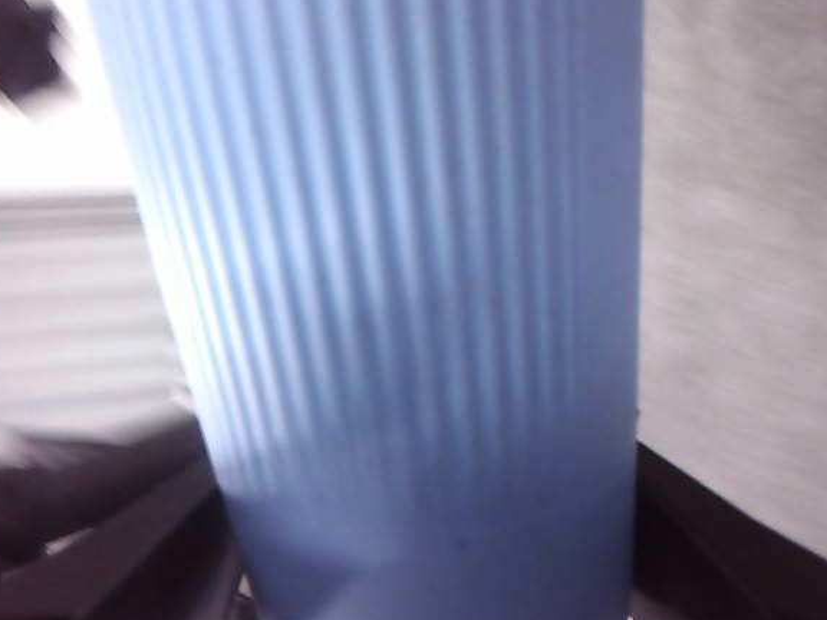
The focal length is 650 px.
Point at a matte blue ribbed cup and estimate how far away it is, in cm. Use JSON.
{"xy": [384, 137], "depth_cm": 6.2}
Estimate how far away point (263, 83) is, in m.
0.061
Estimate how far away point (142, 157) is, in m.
0.071
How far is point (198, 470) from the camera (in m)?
0.104
